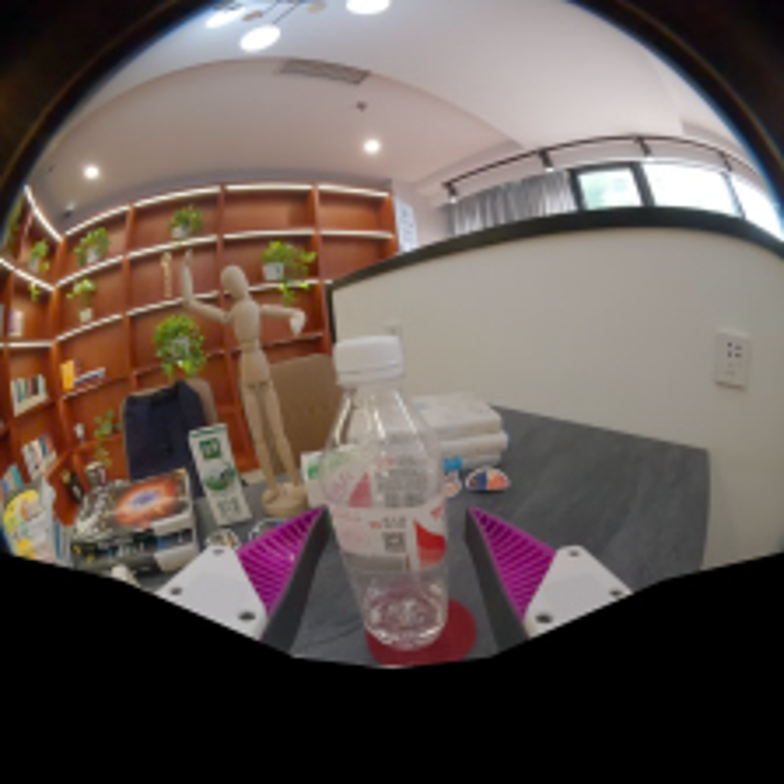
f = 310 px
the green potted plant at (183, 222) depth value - 61.3in
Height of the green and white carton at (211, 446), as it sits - 5.2in
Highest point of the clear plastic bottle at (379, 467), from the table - 8.8in
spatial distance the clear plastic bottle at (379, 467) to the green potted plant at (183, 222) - 95.9in
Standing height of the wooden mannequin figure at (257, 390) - 12.3in
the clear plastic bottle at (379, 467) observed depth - 5.2in
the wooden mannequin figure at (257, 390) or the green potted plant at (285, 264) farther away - The green potted plant
